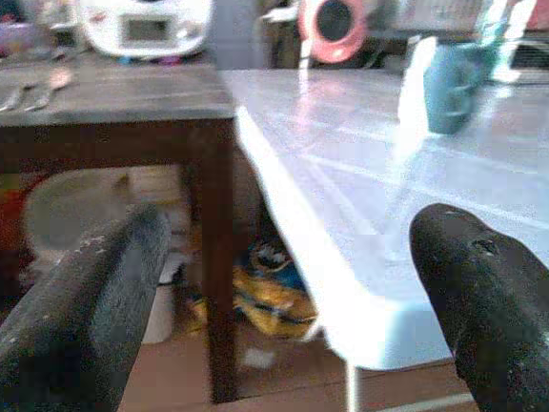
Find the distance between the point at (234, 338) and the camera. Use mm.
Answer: 811 millimeters
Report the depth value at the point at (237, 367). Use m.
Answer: 0.929 meters
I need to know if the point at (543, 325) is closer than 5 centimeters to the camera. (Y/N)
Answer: N
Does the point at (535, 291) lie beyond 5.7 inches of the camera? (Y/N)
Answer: N
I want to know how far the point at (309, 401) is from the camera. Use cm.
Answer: 87.8 centimeters
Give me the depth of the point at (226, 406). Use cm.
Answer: 85.9 centimeters
